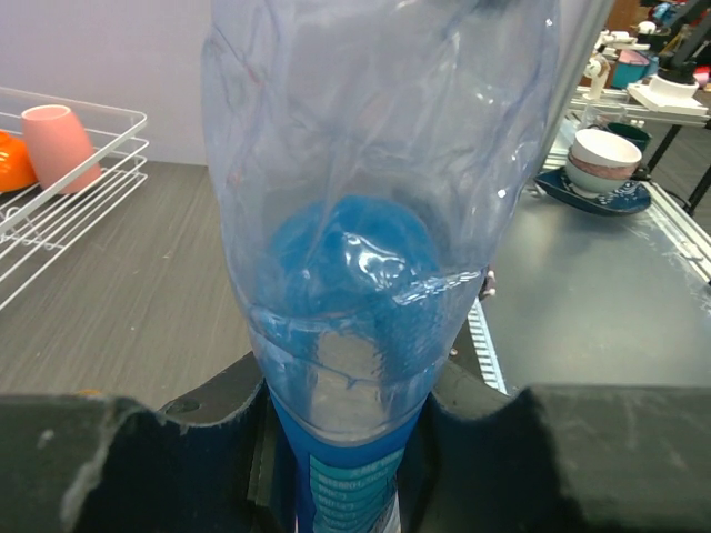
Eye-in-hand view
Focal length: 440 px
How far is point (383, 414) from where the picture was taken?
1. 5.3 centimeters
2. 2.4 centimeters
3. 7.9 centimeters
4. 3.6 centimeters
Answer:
3
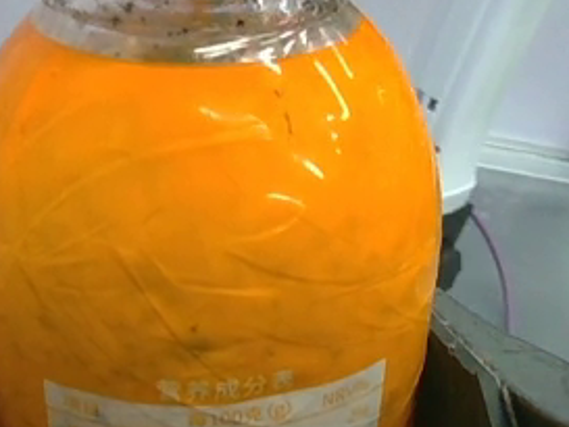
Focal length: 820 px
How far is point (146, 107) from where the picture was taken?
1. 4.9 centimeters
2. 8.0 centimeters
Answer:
2
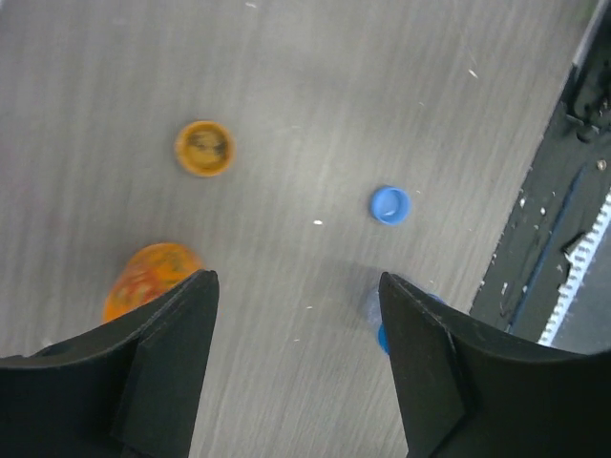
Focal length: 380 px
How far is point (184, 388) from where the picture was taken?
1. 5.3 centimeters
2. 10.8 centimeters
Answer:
2
